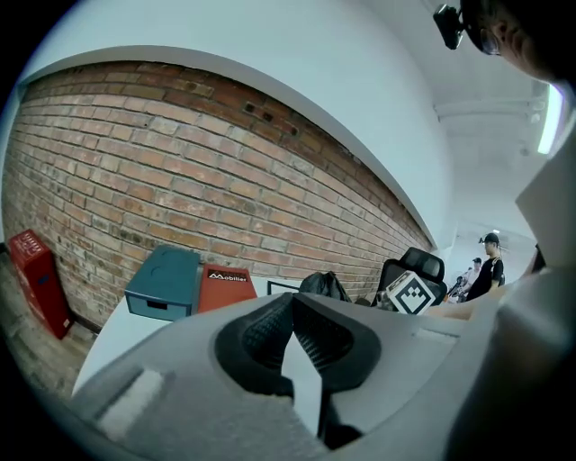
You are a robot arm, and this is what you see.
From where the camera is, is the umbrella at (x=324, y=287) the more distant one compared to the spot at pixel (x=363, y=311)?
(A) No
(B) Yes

B

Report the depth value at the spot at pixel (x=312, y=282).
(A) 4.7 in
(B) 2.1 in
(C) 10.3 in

C

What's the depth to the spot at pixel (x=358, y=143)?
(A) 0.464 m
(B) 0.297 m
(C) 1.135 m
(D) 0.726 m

A

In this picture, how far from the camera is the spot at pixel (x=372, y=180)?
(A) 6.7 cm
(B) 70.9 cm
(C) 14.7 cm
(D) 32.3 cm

B

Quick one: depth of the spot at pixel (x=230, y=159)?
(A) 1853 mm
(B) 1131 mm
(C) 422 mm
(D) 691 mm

C

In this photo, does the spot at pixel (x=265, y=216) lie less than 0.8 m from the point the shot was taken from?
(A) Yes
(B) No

A

